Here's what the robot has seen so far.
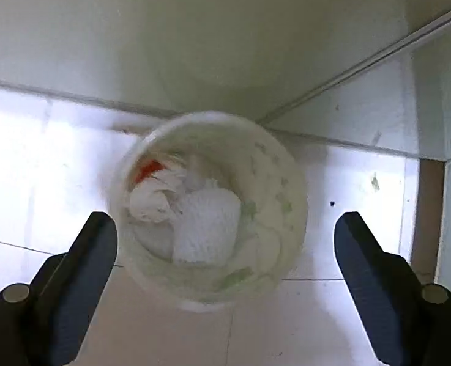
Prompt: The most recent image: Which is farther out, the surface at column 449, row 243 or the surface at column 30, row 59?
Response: the surface at column 449, row 243

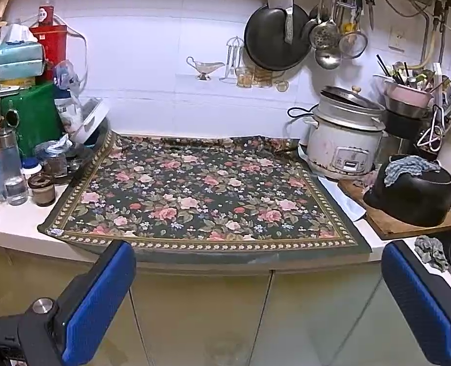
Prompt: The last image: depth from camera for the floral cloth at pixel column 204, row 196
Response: 79.7 cm

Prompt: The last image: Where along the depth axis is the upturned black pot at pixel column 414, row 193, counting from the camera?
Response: 66.9 cm

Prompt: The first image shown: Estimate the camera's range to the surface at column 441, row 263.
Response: 51.8 cm

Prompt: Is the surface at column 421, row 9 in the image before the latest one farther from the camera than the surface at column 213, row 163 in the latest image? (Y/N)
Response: N

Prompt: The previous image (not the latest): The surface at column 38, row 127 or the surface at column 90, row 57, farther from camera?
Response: the surface at column 38, row 127

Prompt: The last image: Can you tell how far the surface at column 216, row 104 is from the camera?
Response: 102.9 cm

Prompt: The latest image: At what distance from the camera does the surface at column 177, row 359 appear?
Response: 85.4 cm

